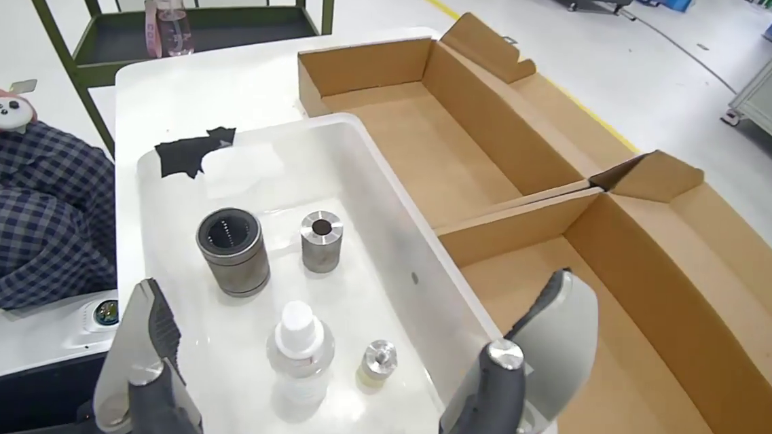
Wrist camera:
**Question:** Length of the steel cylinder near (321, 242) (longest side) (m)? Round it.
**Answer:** 0.06 m.

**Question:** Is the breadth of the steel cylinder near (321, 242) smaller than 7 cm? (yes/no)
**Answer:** Yes.

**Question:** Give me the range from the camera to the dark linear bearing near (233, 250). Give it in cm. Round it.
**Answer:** 25 cm.

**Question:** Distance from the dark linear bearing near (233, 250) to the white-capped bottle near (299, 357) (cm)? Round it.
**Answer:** 11 cm.

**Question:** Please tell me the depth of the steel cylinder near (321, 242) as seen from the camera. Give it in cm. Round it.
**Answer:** 28 cm.

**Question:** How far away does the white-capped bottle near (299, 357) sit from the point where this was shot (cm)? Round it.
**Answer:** 18 cm.

